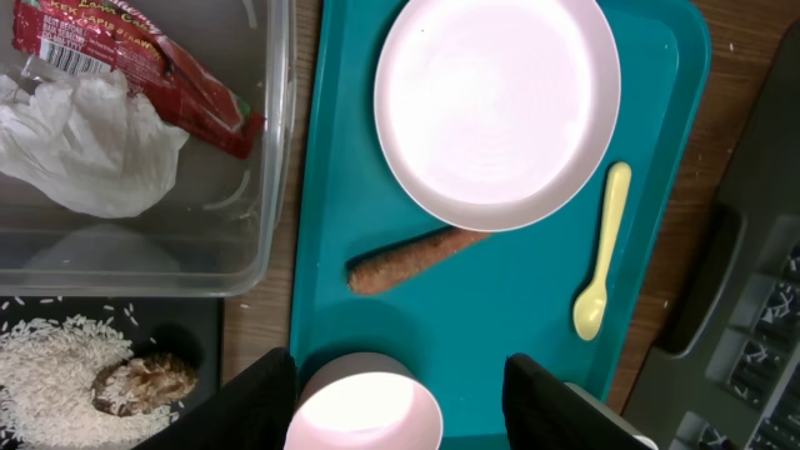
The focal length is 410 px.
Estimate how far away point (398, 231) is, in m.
0.31
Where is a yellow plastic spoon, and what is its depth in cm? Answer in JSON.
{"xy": [590, 305], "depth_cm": 36.3}
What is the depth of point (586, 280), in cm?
36.6
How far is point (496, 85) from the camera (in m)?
0.30
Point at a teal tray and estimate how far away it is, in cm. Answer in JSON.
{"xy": [481, 310], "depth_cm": 35.0}
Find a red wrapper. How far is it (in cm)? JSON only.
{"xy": [93, 36], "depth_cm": 22.5}
